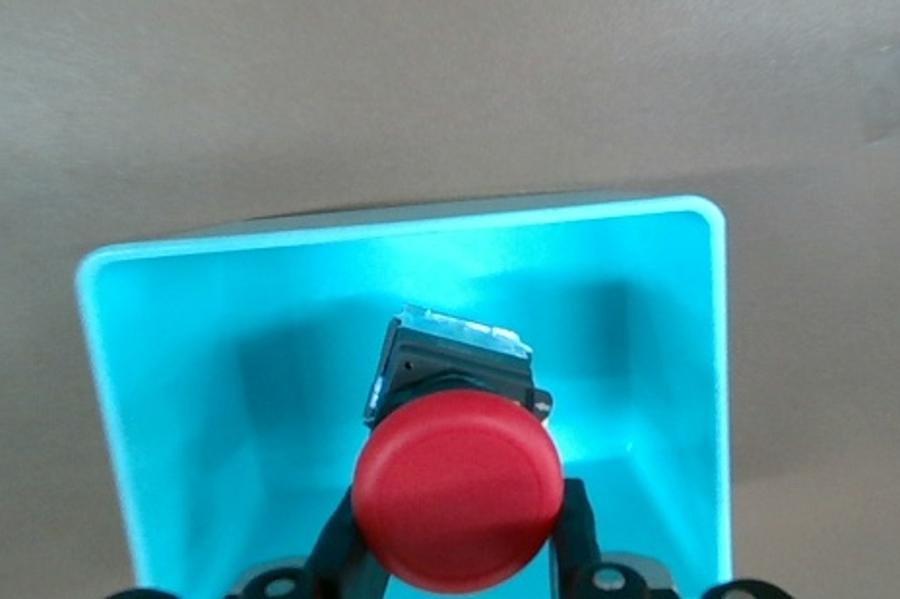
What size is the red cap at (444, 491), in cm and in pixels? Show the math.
True size ≈ 3.8 cm
Edges: (353, 491), (561, 491)
Size in pixels = 561 − 353 = 208 px
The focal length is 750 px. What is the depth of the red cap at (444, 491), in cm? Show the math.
Distance from the camera = focal length × true size ÷ size in pixels = 750 × 3.8 ÷ 208 = 13.7 cm
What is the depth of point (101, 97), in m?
0.22
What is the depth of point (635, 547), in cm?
21.4
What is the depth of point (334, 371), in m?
0.24
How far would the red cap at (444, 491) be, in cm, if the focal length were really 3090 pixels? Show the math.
Distance from the camera = focal length × true size ÷ size in pixels = 3090 × 3.8 ÷ 208 = 56.5 cm
